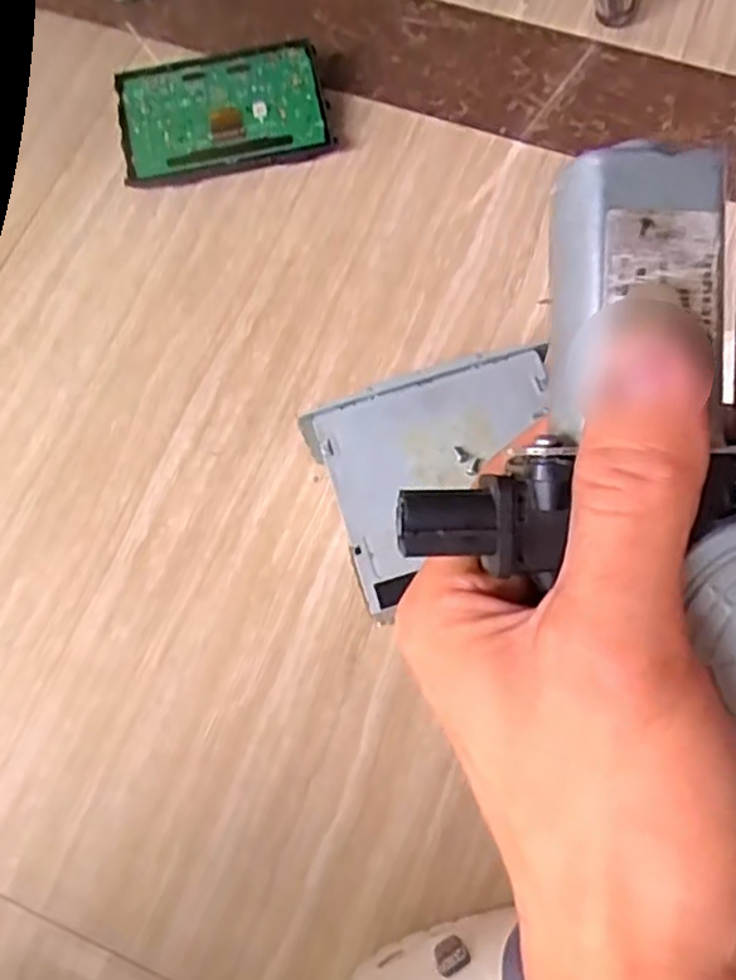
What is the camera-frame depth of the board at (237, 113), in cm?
71.6
